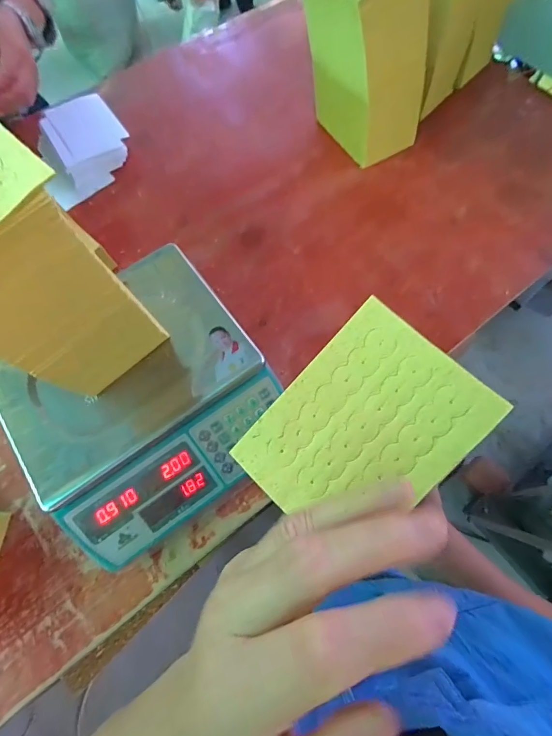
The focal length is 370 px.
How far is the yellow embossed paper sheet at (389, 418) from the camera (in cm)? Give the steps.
Edges: (438, 348), (286, 514)
Physical size ≈ 16.2 cm
Size in pixels = sqrt((438 - 286)^2 + (514 - 348)^2) = 225 px
Distance = focal length * physical size / size in pixels = 370 * 16.2 / 225 = 26.6 cm
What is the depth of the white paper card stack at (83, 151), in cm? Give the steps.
Edges: (47, 187), (129, 136)
Physical size ≈ 18.5 cm
Size in pixels = sqrt((129 - 47)^2 + (187 - 136)^2) = 97 px
Distance = focal length * physical size / size in pixels = 370 * 18.5 / 97 = 70.6 cm
